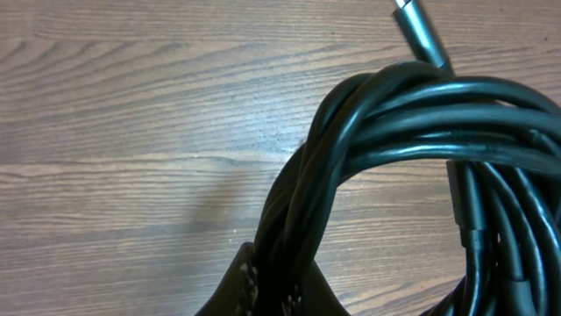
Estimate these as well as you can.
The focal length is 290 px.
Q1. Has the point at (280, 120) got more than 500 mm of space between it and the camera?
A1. No.

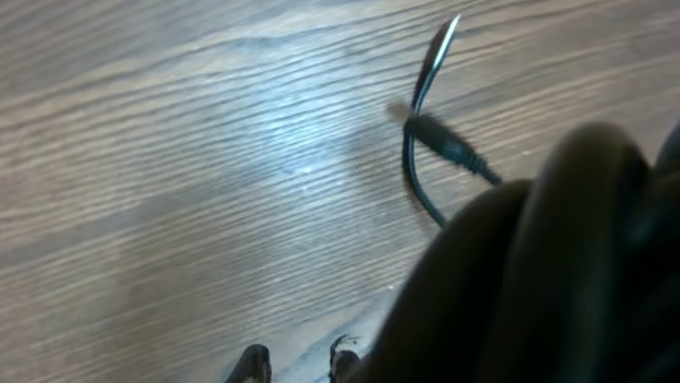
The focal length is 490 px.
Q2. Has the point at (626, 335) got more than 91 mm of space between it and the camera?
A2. No.

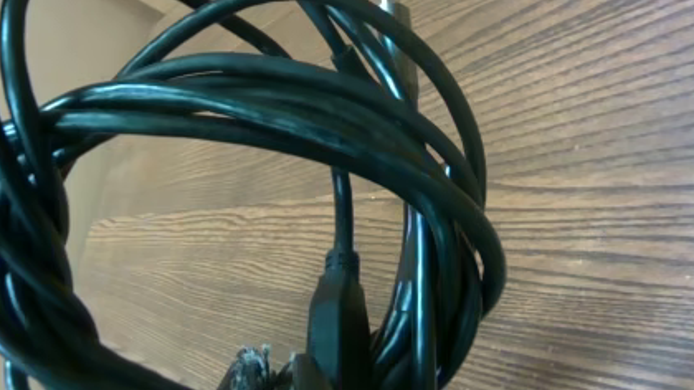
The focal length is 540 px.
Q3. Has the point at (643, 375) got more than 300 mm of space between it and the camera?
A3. No.

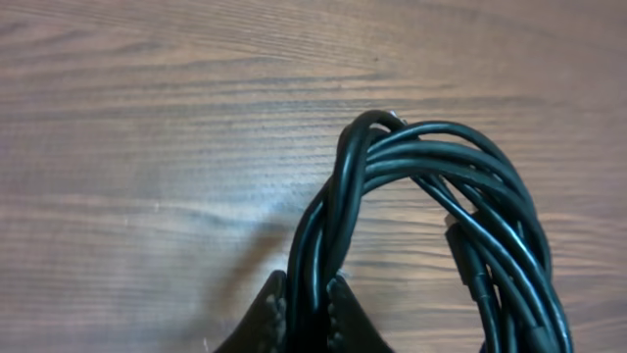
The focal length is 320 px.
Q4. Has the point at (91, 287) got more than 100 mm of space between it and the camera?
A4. Yes.

